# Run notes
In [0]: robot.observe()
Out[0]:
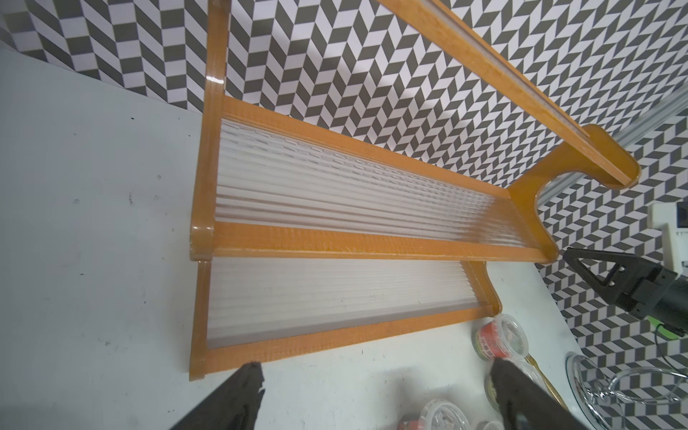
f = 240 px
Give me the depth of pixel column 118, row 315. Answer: about 22.9 centimeters
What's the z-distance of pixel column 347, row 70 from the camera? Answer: about 40.3 centimeters
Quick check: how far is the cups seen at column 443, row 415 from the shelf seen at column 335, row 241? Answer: about 23.2 centimeters
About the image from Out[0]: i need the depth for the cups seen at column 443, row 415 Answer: about 27.4 centimeters
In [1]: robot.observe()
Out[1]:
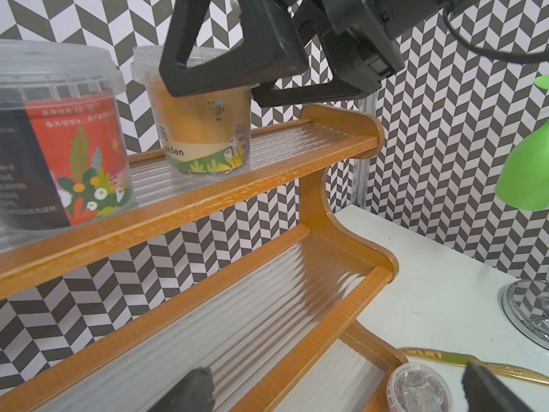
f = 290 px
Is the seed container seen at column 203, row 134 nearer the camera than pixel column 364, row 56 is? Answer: no
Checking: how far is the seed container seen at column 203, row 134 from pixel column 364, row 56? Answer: about 9.8 centimeters
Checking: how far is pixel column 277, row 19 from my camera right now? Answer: about 10.9 centimeters
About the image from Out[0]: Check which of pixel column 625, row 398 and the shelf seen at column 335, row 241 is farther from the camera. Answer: pixel column 625, row 398
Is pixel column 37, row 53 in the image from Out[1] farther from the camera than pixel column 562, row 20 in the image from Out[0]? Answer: no
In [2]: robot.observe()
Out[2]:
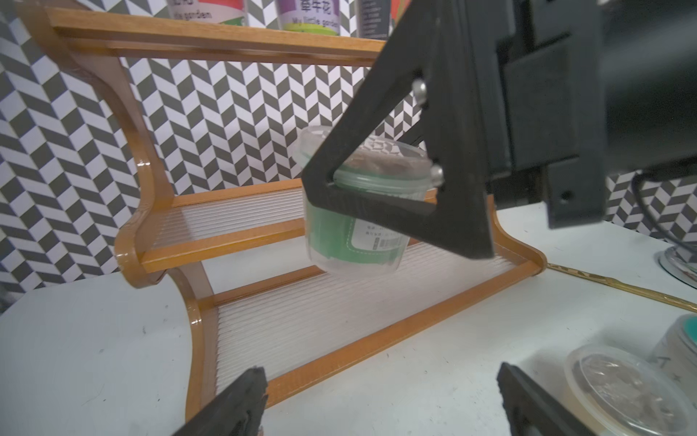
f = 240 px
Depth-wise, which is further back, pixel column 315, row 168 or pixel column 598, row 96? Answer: pixel column 315, row 168
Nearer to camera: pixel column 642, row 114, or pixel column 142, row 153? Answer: pixel column 642, row 114
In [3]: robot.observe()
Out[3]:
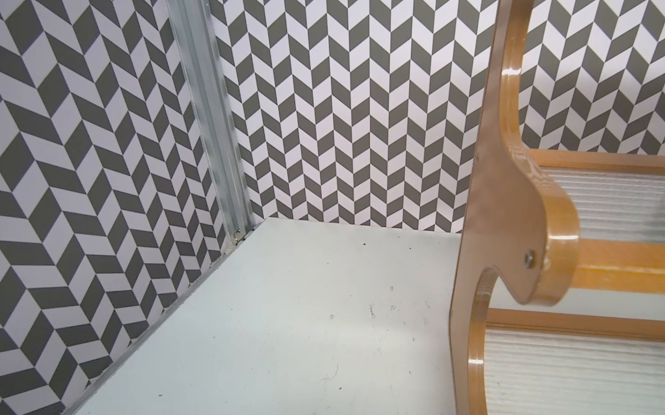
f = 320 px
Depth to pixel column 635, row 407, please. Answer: about 19.1 centimeters
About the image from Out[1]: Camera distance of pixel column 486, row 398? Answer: about 6.6 centimeters
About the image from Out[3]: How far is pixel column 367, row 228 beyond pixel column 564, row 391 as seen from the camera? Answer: about 25.6 centimeters
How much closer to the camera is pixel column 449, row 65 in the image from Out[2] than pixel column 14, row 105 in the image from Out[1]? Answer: 5.8 centimeters
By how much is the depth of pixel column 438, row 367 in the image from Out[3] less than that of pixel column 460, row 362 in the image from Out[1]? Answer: 12.9 centimeters
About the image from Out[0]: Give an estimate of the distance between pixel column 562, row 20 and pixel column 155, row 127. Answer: about 66.2 centimeters
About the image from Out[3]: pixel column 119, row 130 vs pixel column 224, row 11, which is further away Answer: pixel column 224, row 11
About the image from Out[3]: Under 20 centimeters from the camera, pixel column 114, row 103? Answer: no
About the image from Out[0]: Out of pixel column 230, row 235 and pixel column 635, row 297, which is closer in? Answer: pixel column 230, row 235
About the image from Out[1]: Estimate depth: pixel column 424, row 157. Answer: about 61.7 centimeters
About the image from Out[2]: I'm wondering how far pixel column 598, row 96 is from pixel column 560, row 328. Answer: about 34.8 centimeters
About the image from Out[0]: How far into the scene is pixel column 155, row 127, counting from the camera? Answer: about 35.4 centimeters
